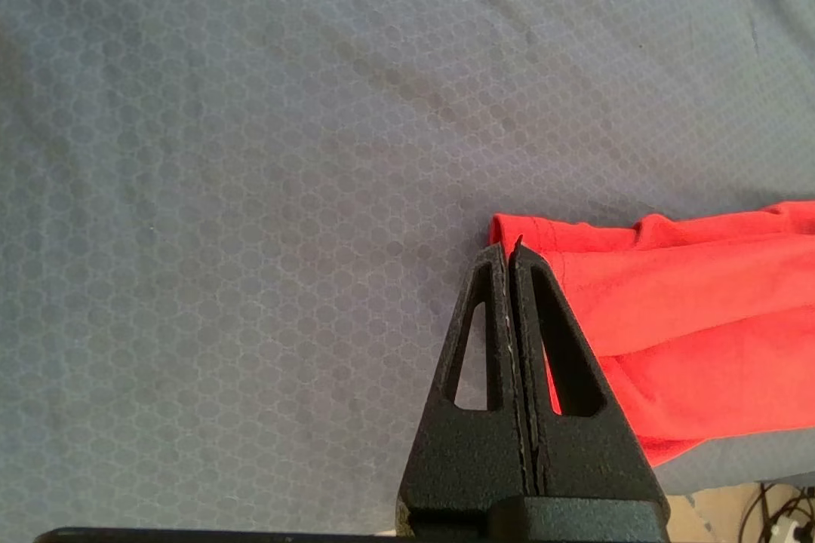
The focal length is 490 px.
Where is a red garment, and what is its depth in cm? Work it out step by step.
Pixel: (762, 314)
Edge pixels: (718, 217), (735, 435)
Size in the image = sqrt((735 - 718)^2 + (435 - 217)^2) = 219 px
Physical size ≈ 12.1 cm
Distance = focal length * physical size / size in the image = 490 * 12.1 / 219 = 27.1 cm
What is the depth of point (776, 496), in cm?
105.9
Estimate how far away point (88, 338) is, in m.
0.162
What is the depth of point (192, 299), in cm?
17.0
